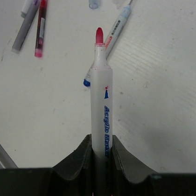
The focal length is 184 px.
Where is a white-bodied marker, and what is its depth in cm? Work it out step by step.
Position in the image: (102, 104)
Edge pixels: (91, 118), (112, 118)
Apparent size = 112 - 91 = 21 px
Physical size: about 1.2 cm
Distance from the camera = focal length * physical size / apparent size = 184 * 1.2 / 21 = 10.5 cm
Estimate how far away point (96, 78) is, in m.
0.095
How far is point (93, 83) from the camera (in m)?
0.096
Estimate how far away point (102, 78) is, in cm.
9.4
